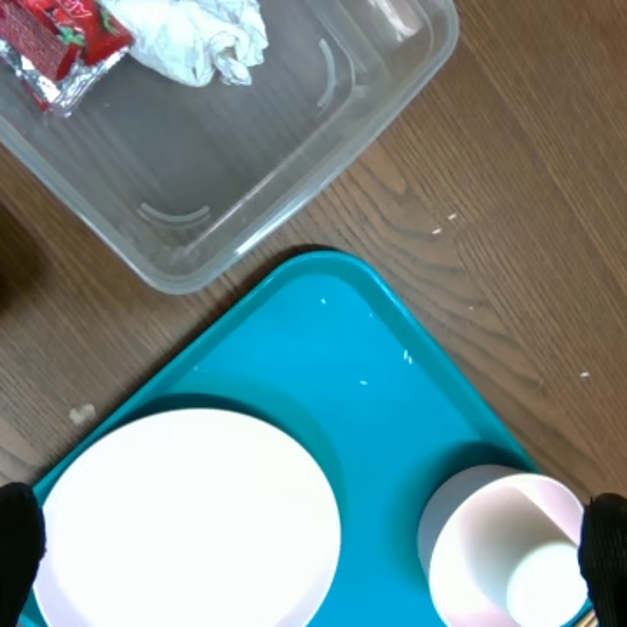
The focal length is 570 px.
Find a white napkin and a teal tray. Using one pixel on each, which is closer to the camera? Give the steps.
White napkin: at (201, 35), depth ≈ 27.7 cm
Teal tray: at (317, 357), depth ≈ 36.5 cm
Comparison: 27.7 < 36.5
Answer: white napkin
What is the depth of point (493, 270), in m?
0.390
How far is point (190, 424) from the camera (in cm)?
34.3
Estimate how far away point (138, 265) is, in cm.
32.1
